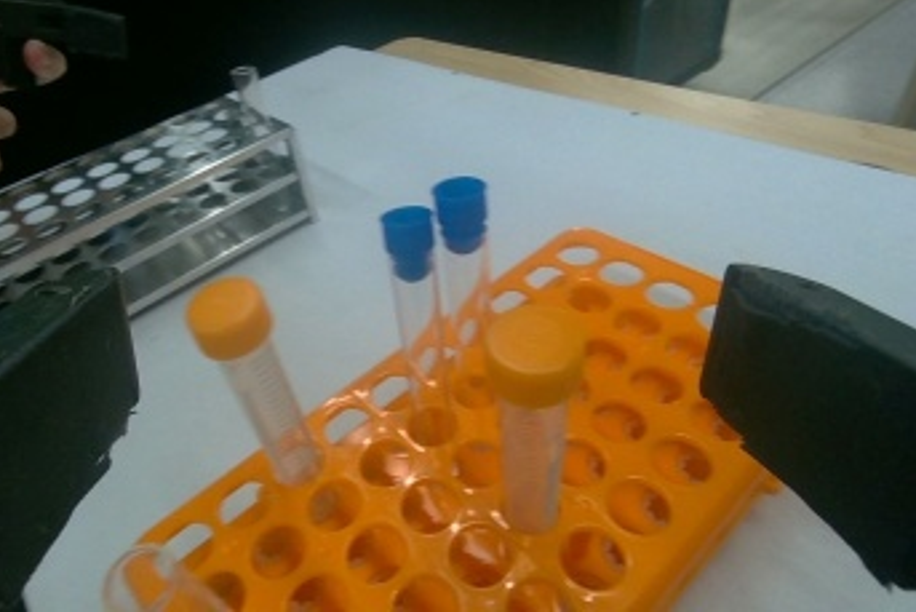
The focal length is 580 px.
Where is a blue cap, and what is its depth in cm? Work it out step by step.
Position in the image: (460, 191)
Edges: (459, 177), (459, 252)
Apparent size = 252 - 177 = 75 px
Actual size ≈ 2.2 cm
Distance = focal length * actual size / apparent size = 580 * 2.2 / 75 = 17.0 cm
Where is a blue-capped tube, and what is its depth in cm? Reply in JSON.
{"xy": [407, 223], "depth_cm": 17.2}
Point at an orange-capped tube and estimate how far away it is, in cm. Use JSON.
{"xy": [228, 319], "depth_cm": 14.5}
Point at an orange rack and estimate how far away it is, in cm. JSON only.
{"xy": [385, 538], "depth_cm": 18.2}
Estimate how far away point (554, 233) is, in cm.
36.0
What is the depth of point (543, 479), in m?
0.150
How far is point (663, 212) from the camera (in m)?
0.357
